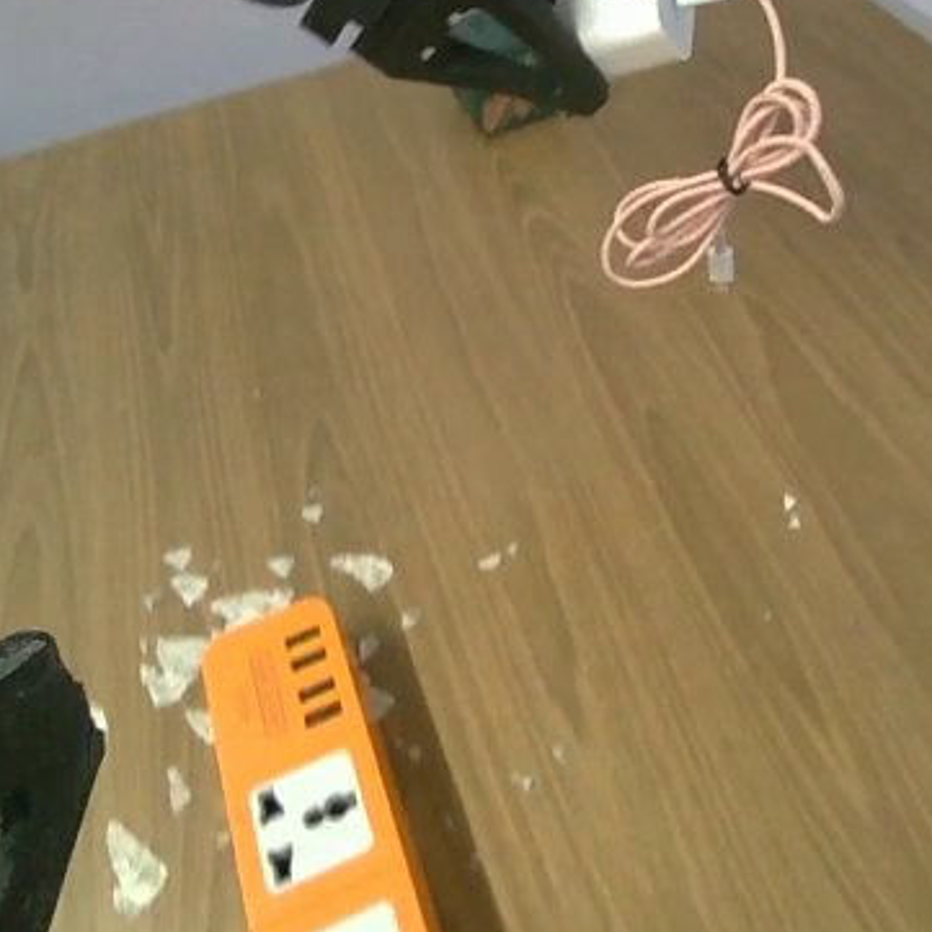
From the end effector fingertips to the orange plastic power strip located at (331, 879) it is 250 mm.
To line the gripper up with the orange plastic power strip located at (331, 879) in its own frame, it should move 68 mm left and 205 mm down.
